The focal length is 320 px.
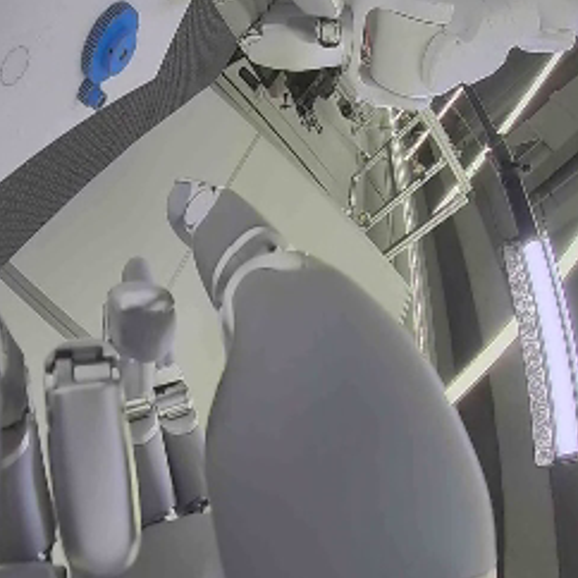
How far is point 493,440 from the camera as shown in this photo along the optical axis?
2108mm

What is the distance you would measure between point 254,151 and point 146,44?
111.1 centimetres

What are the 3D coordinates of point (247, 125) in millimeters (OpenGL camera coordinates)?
(-178, 608, -1422)

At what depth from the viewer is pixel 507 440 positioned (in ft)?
6.541

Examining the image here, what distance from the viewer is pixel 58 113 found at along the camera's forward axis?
22.5 centimetres

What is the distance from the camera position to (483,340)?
91.89 inches

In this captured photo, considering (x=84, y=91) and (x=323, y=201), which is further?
(x=323, y=201)

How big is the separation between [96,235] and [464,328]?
262.4 centimetres

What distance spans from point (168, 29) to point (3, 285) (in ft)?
2.552

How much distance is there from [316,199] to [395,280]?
460mm

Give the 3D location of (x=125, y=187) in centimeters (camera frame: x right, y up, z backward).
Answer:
(-56.9, 29.9, -102.8)

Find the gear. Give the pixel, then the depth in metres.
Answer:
[111,37], 0.209 metres

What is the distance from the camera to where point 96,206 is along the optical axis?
3.080 feet

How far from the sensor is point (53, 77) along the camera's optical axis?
0.188 metres

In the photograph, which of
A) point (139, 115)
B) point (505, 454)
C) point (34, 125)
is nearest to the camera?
point (34, 125)

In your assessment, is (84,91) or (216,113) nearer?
(84,91)

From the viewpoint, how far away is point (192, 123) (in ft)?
4.140

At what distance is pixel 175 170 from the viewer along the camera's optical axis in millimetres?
1182
